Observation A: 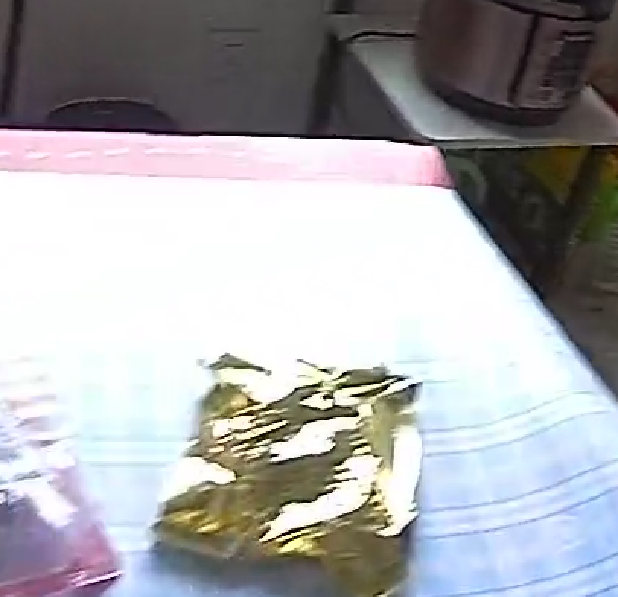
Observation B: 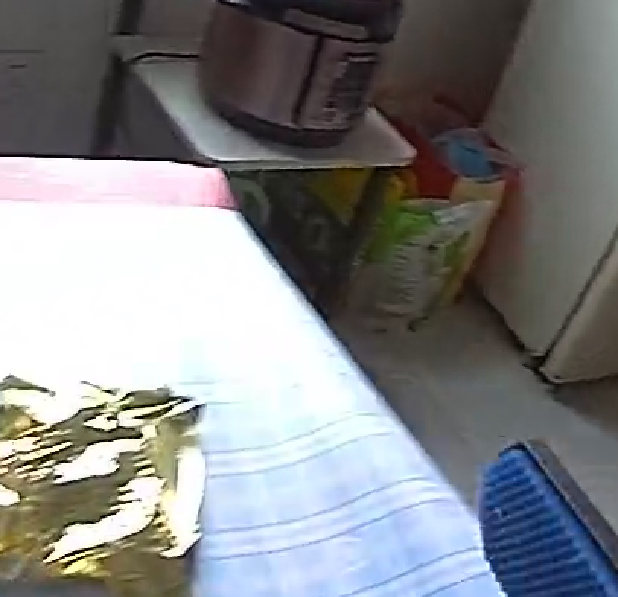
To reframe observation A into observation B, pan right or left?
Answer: right
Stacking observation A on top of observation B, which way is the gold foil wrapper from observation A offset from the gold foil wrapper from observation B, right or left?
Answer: right
